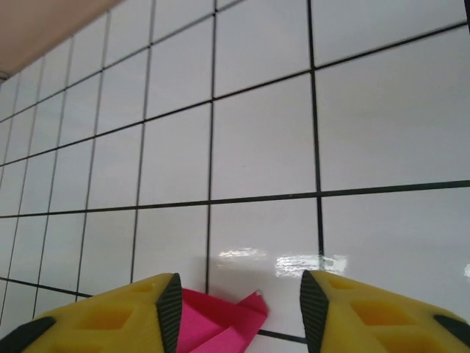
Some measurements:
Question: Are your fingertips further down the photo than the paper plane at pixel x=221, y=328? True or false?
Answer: false

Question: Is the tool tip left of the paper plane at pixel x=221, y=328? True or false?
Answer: false

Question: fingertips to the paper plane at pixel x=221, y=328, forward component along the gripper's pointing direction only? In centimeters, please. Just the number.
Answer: 5.8

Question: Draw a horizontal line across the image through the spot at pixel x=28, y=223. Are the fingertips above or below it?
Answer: below

